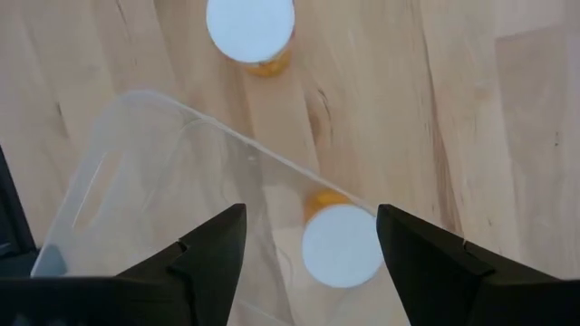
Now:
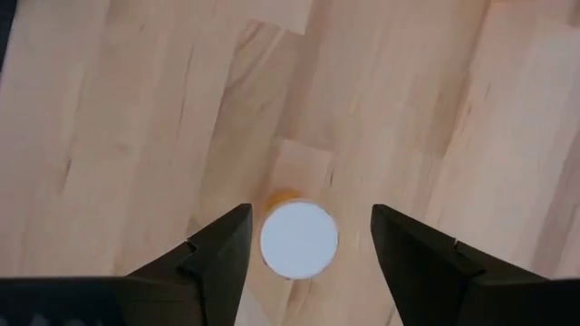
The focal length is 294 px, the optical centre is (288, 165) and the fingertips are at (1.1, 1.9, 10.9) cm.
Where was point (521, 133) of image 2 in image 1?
out of view
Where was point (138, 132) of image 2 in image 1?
[96, 50]
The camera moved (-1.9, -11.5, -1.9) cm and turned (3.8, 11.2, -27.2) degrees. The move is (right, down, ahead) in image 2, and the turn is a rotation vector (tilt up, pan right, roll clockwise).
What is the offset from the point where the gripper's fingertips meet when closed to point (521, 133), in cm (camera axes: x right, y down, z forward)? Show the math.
Same point in image 1: out of view, so can't triangulate
Depth ≈ 24.8 cm
Right of the camera ≈ 19.9 cm
Down from the camera ≈ -2.8 cm
From the fingertips = (right, down, depth) - fingertips = (19.9, -2.8, 24.8) - (1.1, 1.9, 10.9) = (18.8, -4.7, 13.9) cm
Between the fingers? no
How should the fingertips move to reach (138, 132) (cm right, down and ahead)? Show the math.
Same point in image 1: (96, 50)
Lens distortion: small
Corrected for the turn = (96, 50) rotated by (-3.8, -11.2, 27.2) degrees = (95, -38)
Shift in y = -38 - 132 = -170 px
Pixels from centre = -38 - 165 = -203 px
Depth = (focal length * move down - pixels from centre * move ahead) / shift = (294 * (-11.5) - (-203) * (-1.9)) / (-170) = (-3381 - 385.7) / (-170) = -3766.7 / (-170) = 22.2 cm
Right of the camera = (x - centre x) * depth / focal length = (138 - 288) * 22.2 / 294 = -11.3 cm
Down from the camera = (y - centre y) * depth / focal length = (132 - 165) * 22.2 / 294 = -2.5 cm
From the fingertips = (right, down, depth) - fingertips = (-11.3, -2.5, 22.2) - (1.1, 1.9, 10.9) = (-12.4, -4.4, 11.3) cm
Between the fingers? no
